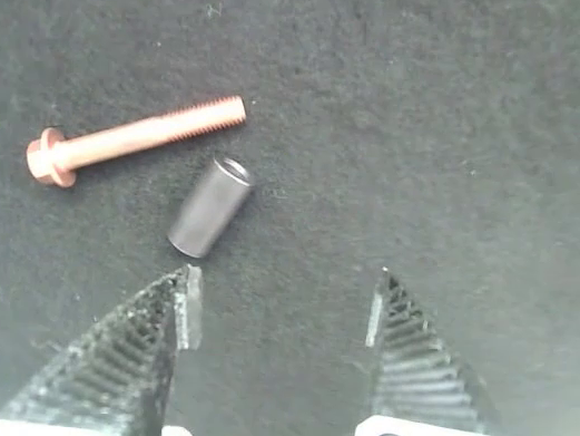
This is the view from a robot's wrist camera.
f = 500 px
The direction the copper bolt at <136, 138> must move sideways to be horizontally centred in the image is right.
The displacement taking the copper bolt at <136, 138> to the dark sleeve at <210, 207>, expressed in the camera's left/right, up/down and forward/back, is 2.5 centimeters right, 2.3 centimeters down and 0.2 centimeters forward.
